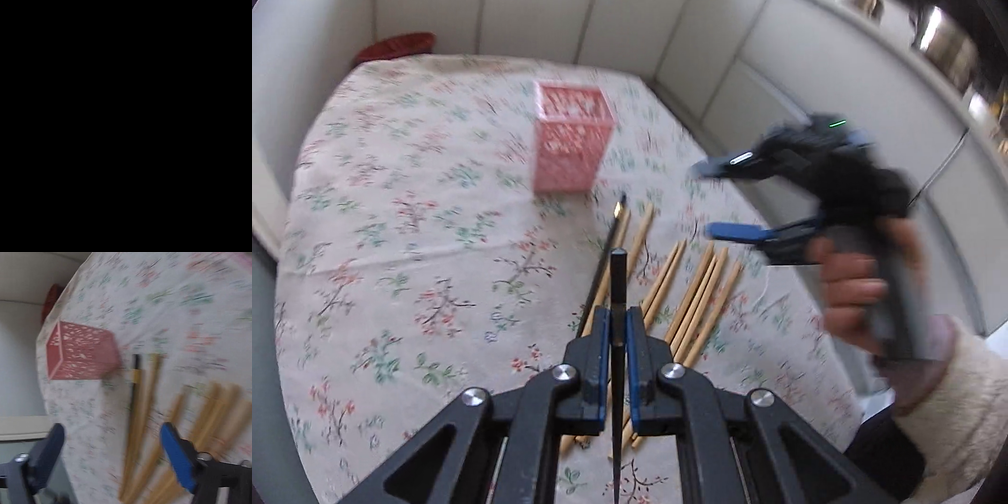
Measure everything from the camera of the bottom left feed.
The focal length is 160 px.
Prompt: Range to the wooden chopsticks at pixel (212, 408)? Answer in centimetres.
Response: 14.2 centimetres

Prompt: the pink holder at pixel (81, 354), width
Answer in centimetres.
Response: 8.6 centimetres

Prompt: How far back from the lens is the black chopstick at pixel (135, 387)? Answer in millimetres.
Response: 232 millimetres

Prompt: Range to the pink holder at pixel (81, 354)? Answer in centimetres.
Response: 21.1 centimetres

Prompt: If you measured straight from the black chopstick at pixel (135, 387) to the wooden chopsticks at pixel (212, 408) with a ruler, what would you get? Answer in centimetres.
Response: 11.6 centimetres

